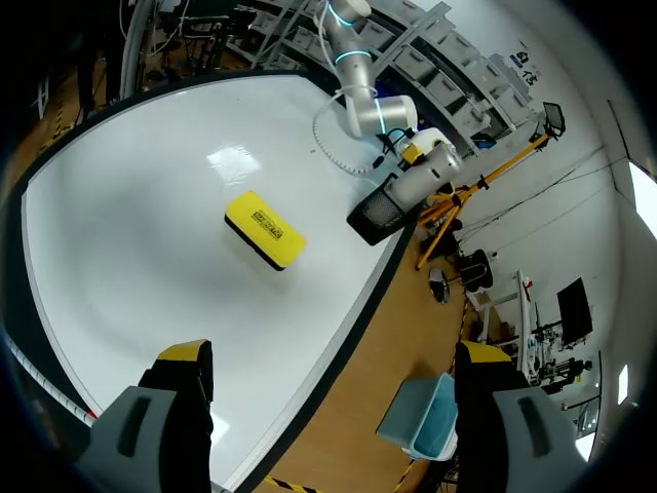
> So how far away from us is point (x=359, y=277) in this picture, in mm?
346mm
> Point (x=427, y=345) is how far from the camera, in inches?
59.2in
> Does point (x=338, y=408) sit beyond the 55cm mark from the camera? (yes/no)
yes
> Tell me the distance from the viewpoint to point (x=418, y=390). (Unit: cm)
104.8cm
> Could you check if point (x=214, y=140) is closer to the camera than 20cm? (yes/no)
no
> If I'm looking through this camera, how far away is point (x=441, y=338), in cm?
163.9cm
